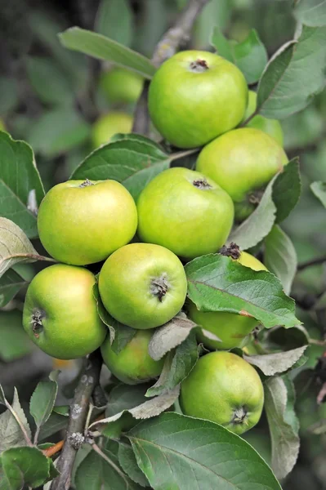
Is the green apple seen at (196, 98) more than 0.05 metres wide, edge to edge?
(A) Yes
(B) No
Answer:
(A) Yes
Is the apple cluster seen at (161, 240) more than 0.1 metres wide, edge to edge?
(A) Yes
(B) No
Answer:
(A) Yes
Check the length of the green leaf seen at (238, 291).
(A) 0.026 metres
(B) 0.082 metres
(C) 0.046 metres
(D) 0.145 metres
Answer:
(B) 0.082 metres
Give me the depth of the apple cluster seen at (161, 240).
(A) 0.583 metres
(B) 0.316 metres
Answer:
(A) 0.583 metres
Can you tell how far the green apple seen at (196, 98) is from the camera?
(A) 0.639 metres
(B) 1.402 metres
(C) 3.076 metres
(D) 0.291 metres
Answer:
(A) 0.639 metres
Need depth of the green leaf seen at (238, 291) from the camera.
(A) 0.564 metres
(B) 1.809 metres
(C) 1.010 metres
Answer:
(A) 0.564 metres
